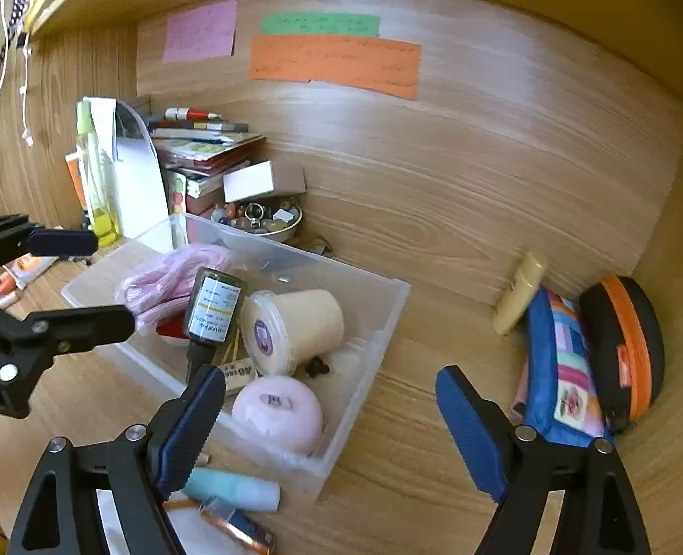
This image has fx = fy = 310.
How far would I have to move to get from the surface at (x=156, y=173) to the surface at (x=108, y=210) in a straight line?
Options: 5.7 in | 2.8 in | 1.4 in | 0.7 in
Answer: 5.7 in
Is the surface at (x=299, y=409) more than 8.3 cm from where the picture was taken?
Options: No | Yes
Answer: Yes
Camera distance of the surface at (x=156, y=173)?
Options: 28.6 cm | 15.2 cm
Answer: 28.6 cm
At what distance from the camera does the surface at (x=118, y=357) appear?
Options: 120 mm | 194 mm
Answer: 194 mm
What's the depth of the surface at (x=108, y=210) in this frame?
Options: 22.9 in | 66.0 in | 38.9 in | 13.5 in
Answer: 13.5 in
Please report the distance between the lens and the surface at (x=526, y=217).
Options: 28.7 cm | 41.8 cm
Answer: 28.7 cm
